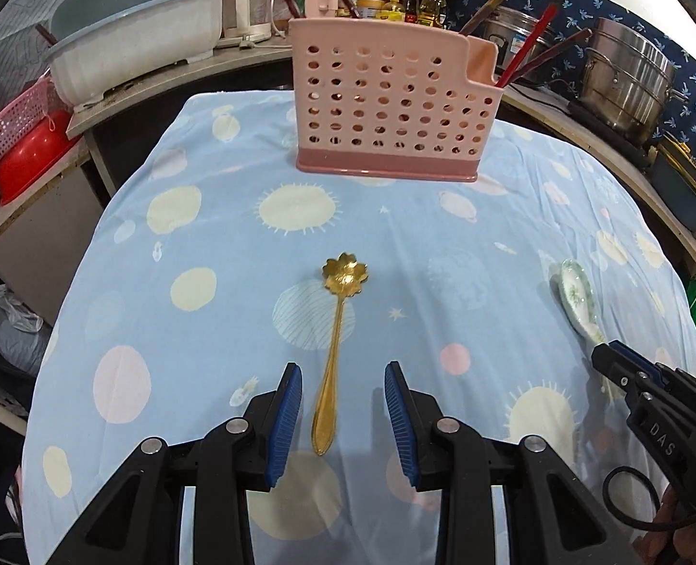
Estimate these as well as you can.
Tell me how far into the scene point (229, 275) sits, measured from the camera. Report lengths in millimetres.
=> 184 mm.
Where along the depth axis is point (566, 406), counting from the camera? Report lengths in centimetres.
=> 14.0 cm.
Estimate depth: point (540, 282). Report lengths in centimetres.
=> 19.9 cm.
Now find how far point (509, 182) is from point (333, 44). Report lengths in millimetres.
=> 230 mm.
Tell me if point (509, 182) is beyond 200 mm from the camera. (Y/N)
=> Y.
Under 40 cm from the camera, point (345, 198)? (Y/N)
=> Y.
